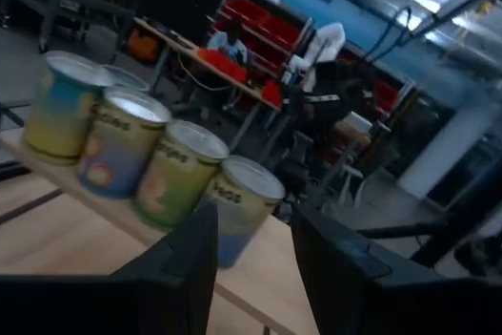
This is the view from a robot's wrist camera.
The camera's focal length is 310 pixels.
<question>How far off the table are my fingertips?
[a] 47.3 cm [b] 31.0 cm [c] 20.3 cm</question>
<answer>[b]</answer>
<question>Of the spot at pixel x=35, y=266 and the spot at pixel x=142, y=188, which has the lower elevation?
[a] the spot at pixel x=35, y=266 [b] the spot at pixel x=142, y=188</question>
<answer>[a]</answer>
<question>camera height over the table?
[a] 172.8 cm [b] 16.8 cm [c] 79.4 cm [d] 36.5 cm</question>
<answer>[d]</answer>
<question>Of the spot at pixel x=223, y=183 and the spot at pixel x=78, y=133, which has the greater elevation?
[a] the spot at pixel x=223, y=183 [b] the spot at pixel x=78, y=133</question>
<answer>[a]</answer>
